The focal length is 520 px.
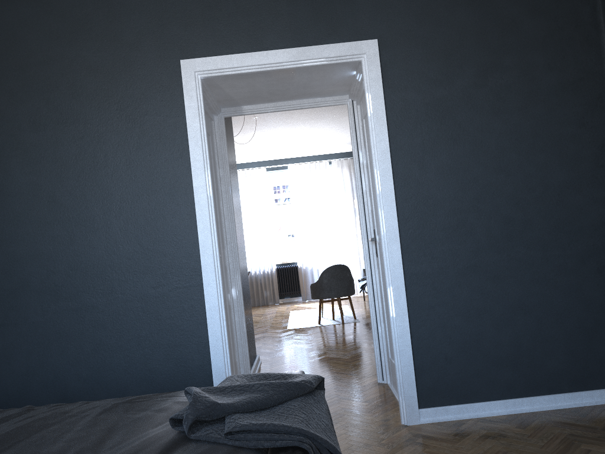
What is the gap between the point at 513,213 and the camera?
3109 mm

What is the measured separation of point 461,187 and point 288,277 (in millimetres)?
7829

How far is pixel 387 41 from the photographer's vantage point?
3.13m

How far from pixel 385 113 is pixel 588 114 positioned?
1213 mm

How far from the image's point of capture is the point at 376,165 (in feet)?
10.2

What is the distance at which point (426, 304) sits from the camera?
310 centimetres

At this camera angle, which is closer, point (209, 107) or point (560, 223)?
point (560, 223)

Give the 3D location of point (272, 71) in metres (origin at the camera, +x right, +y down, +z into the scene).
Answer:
(-0.19, -1.04, 3.33)

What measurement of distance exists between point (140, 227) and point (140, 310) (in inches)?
19.4

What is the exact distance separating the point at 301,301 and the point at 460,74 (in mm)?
7941

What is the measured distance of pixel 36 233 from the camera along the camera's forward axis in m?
3.11

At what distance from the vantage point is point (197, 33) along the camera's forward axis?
3.13m

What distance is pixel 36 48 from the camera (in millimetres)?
3128

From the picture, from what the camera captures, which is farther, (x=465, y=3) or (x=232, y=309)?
(x=232, y=309)

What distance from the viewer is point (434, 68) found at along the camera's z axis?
313 cm

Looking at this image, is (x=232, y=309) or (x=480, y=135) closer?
(x=480, y=135)

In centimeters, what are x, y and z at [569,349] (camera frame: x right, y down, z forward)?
(157, 67, 309)

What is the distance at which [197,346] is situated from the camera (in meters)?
3.09

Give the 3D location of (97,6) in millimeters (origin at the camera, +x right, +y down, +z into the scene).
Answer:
(-1228, -1367, 3134)

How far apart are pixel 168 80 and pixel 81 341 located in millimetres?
1627

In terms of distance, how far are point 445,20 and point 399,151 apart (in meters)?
0.83
